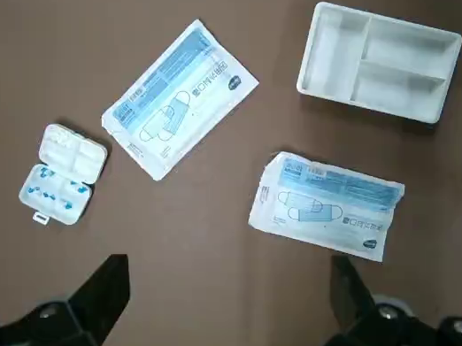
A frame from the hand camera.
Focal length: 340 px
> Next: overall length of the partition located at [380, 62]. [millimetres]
My estimate is 237 mm.
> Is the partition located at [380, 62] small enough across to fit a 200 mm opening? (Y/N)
Y
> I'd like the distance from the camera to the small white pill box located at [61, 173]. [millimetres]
Estimated at 598 mm.
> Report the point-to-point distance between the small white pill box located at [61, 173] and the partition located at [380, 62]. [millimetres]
About 579 mm, straight-line.
